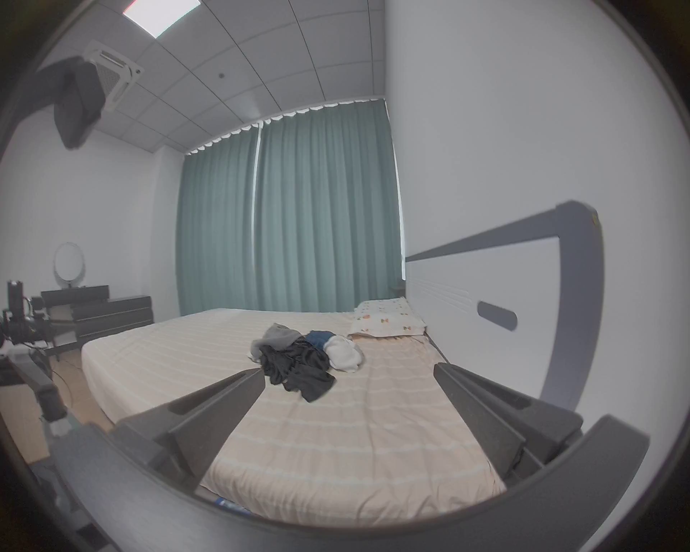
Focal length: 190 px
Next: depth of pixel column 226, row 155 minus depth of pixel column 497, row 183.
1) 71 centimetres
2) 114 centimetres
3) 185 centimetres
Answer: 3)
i need the depth for pixel column 263, row 200
1) 207 centimetres
2) 102 centimetres
3) 853 centimetres
4) 420 centimetres
Answer: 1)
Which of pixel column 260, row 284 or pixel column 485, row 183 is the shorter distance from the camera?
1) pixel column 485, row 183
2) pixel column 260, row 284
Answer: 1)
pixel column 333, row 258 further than 400 centimetres from cam
1) No
2) Yes
Answer: 1)
What's the camera depth reading for pixel column 381, row 204?
1) 325 centimetres
2) 558 centimetres
3) 189 centimetres
4) 960 centimetres
Answer: 3)
